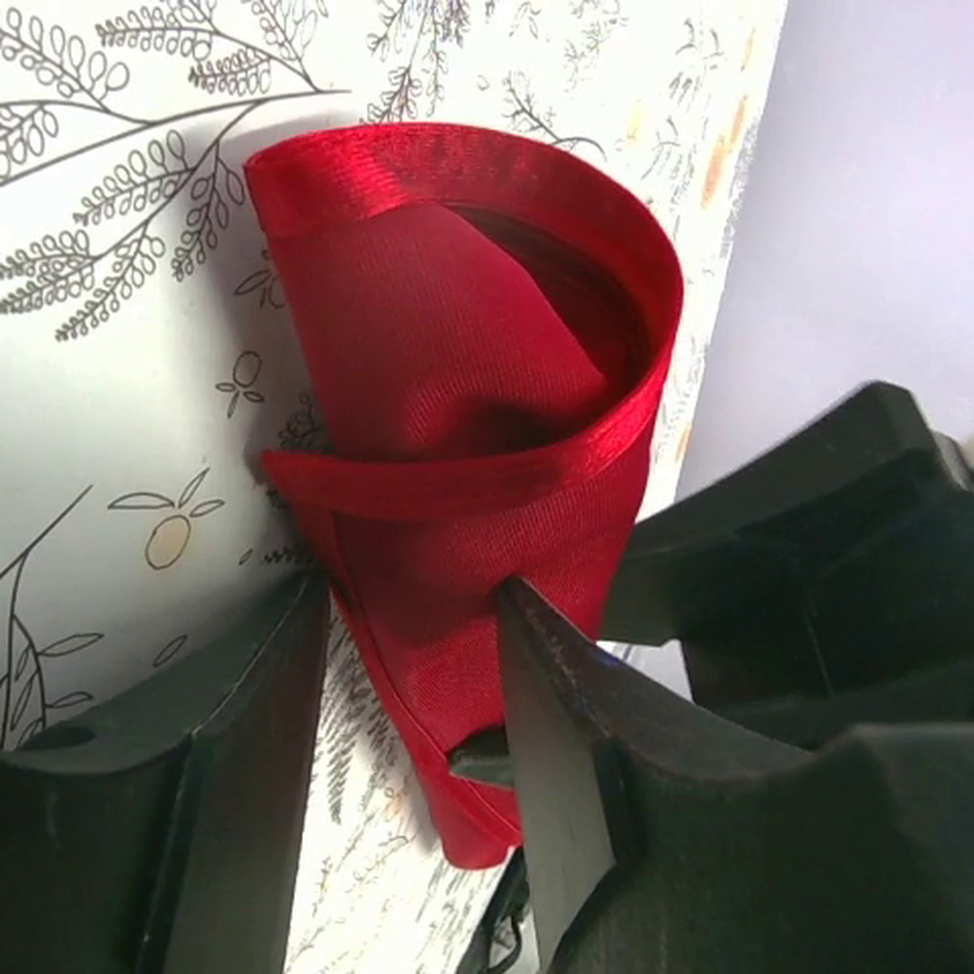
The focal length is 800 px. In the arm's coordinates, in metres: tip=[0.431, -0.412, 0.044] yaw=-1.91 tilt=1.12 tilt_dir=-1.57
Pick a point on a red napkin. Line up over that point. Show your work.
Red napkin: pixel (483, 289)
Spot straight below the gripper: (409, 590)
Error right in the image ≈ 0.005 m
Error up in the image ≈ 0.059 m
Image right, in the arm's axes = (cos(yaw), sin(yaw)) = (cos(-1.91), sin(-1.91)) = (-0.333, -0.943)
Image up, in the arm's axes = (-sin(yaw), cos(yaw)) = (0.943, -0.333)
Move = error right × image right + error up × image up = 0.005 × (-0.333, -0.943) + 0.059 × (0.943, -0.333) = (0.054, -0.024) m
New position = tip + move = (0.431, -0.412) + (0.054, -0.024) = (0.485, -0.436) m
Distance to move = √(0.054² + (-0.024)²) = 0.059 m
Lined up before moving (within 0.02 m)? 0.059 ≥ 0.02, so no
